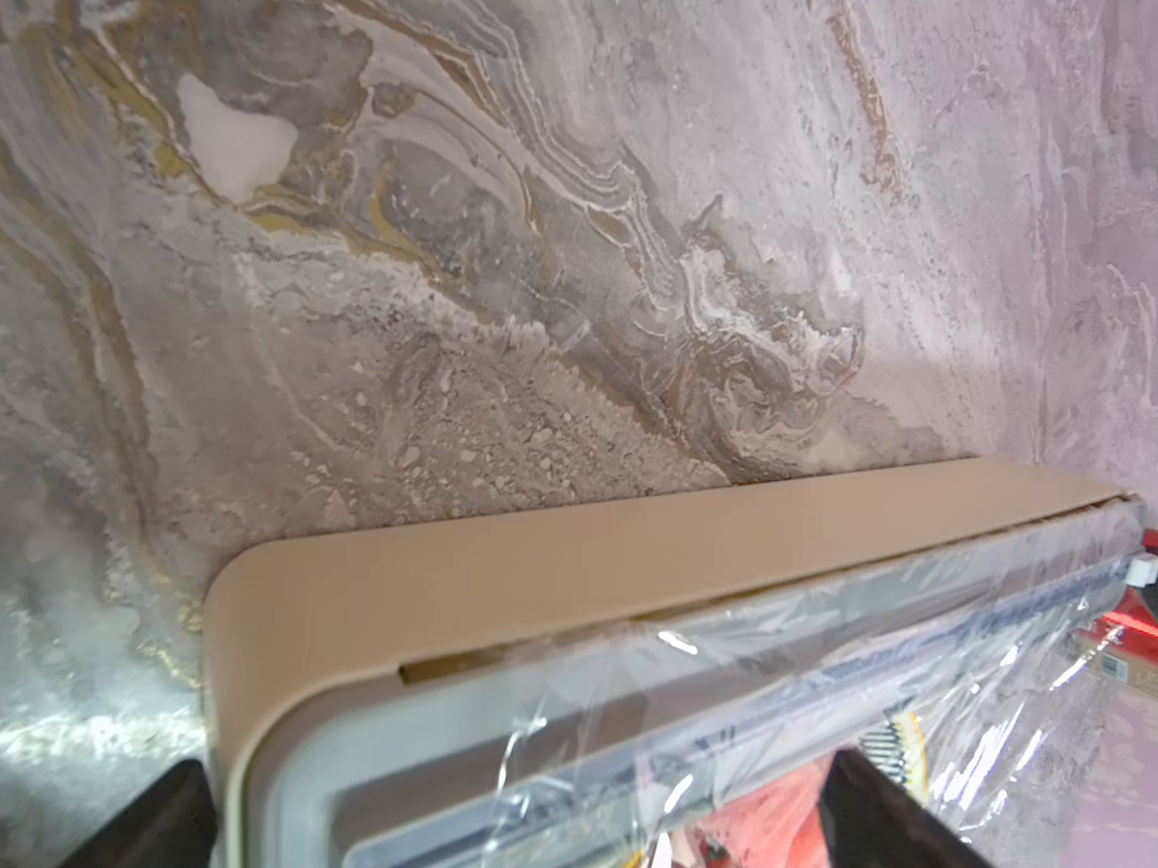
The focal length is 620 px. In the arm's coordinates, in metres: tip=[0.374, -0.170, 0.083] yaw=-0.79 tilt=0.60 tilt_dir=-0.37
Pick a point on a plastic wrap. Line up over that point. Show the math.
Plastic wrap: at (801, 681)
Going straight down, the gripper lands at: (492, 745)
Error right in the image ≈ 0.080 m
Error up in the image ≈ -0.016 m, ignoring height (the point only appears above the landing spot because of the viewpoint)
Image right, in the arm's axes = (cos(yaw), sin(yaw)) = (cos(-0.79), sin(-0.79)) = (0.704, -0.710)
Image up, in the arm's axes = (-sin(yaw), cos(yaw)) = (0.710, 0.704)
Move = error right · image right + error up · image up = 0.080 · (0.704, -0.710) + (-0.016) · (0.710, 0.704) = (0.045, -0.068) m
Target = tip + move = (0.374, -0.170) + (0.045, -0.068) = (0.419, -0.238) m
Length of the move = √(0.045² + (-0.068)²) = 0.082 m
Lined up already (within 0.02 m)? 0.082 ≥ 0.02, so no
